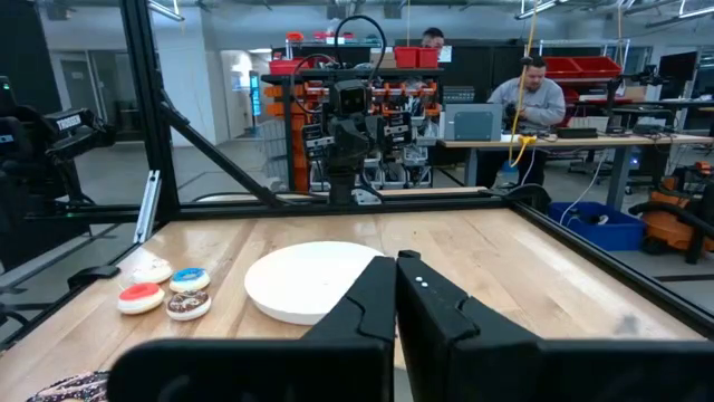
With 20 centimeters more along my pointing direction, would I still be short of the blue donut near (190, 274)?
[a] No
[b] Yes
[b] Yes
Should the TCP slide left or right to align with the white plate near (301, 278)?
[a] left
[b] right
[a] left
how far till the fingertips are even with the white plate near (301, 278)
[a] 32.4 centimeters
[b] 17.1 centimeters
[a] 32.4 centimeters
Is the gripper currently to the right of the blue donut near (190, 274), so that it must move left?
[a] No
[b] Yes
[b] Yes
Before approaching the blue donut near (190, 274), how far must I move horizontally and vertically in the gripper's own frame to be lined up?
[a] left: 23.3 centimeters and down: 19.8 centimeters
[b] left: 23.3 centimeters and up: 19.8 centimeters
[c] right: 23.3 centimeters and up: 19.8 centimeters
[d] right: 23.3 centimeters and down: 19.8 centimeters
[a] left: 23.3 centimeters and down: 19.8 centimeters
